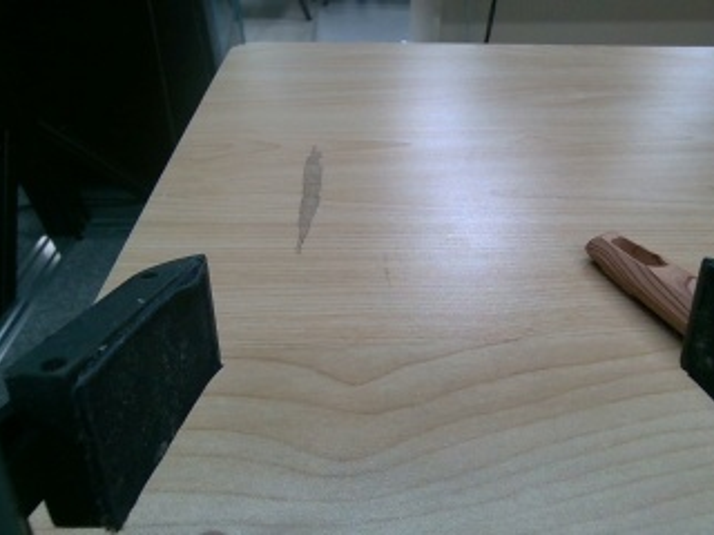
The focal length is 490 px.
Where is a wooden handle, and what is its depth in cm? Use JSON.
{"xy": [650, 279], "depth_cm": 17.5}
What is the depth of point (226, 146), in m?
0.268
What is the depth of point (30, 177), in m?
1.114
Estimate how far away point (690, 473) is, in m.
0.131
